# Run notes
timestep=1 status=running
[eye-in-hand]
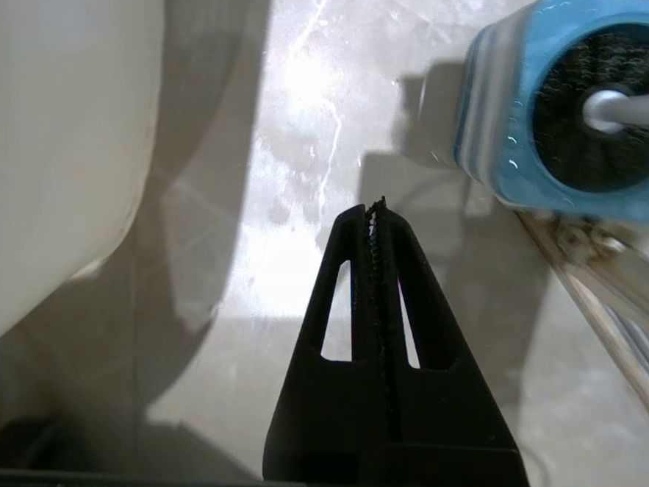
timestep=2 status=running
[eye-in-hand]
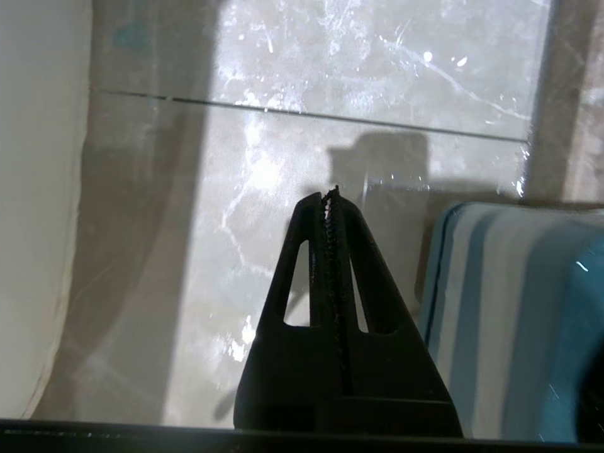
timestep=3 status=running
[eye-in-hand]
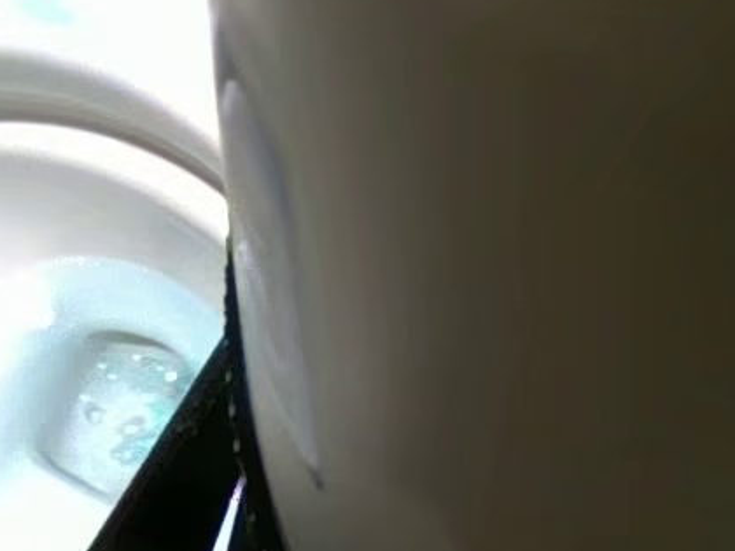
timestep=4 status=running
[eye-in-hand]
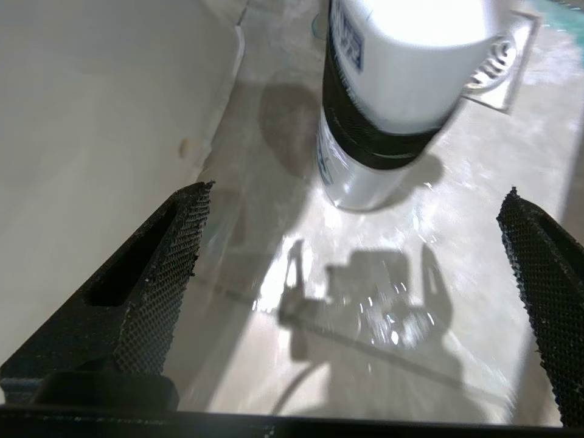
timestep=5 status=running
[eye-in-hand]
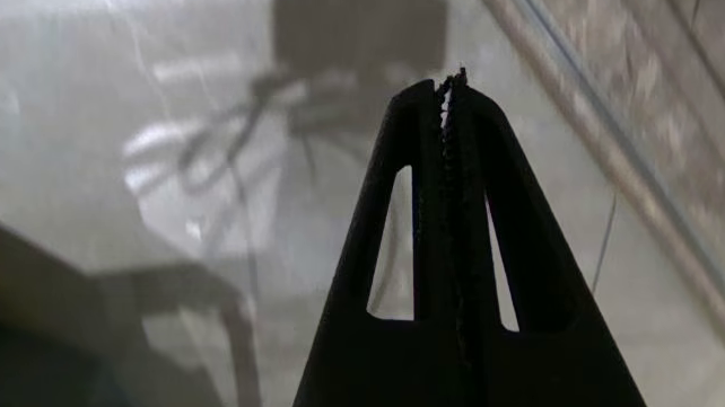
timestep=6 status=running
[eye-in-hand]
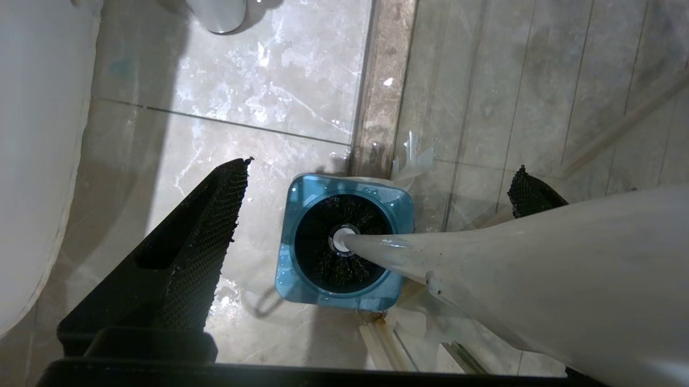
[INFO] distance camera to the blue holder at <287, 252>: 10.4 inches.
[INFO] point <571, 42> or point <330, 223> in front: Point <330, 223>.
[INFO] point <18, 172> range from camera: 12.8 inches.
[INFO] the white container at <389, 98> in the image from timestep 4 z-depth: 5.9 inches.
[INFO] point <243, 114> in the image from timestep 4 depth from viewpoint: 15.2 inches.
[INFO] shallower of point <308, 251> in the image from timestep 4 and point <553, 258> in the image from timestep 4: Point <553, 258> in the image from timestep 4.
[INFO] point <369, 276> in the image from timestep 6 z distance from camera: 11.0 inches.
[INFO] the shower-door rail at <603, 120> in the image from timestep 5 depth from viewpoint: 21.7 inches.
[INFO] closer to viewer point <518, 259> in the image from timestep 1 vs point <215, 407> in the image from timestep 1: Point <518, 259> in the image from timestep 1.
